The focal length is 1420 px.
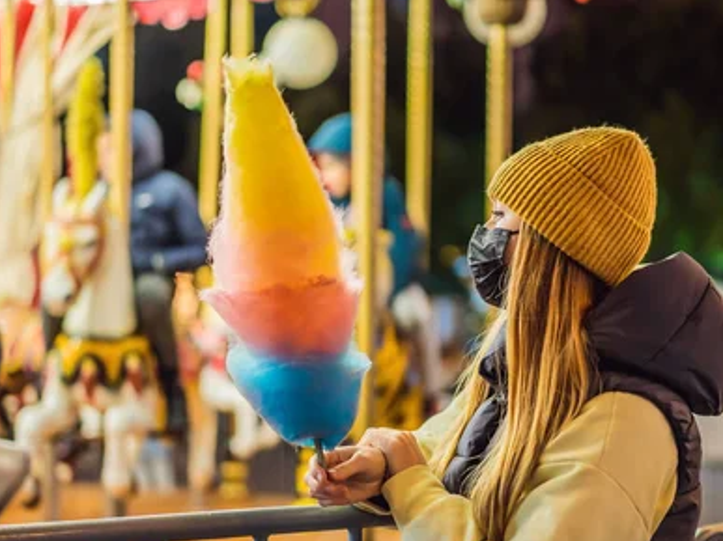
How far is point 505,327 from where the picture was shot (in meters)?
2.24

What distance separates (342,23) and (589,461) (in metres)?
15.5

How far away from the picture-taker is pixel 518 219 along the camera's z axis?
221 centimetres

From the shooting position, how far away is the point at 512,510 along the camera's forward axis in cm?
209

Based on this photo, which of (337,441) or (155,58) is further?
(155,58)

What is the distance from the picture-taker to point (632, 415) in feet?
6.78

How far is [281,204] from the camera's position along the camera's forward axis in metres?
2.11

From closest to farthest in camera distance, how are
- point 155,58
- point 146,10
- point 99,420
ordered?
point 99,420
point 146,10
point 155,58

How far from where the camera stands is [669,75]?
24245 millimetres

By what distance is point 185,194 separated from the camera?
8.31m

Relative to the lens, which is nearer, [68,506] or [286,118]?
[286,118]

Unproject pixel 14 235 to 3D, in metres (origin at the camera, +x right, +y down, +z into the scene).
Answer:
(-2.51, -0.25, 10.40)

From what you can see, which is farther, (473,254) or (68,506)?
(68,506)

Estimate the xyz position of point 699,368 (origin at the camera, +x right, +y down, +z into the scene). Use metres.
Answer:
(0.51, 0.15, 2.12)

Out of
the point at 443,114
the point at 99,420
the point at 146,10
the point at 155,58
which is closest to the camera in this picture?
the point at 99,420

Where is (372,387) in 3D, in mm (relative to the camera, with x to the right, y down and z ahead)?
(44, 459, 5560)

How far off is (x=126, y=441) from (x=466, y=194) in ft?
57.1

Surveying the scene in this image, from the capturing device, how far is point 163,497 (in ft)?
32.6

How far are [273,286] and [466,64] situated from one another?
74.1ft

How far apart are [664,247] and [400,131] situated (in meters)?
4.77

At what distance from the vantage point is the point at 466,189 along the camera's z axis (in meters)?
23.8

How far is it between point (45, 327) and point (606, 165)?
18.4ft

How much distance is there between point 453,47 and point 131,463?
18.2m
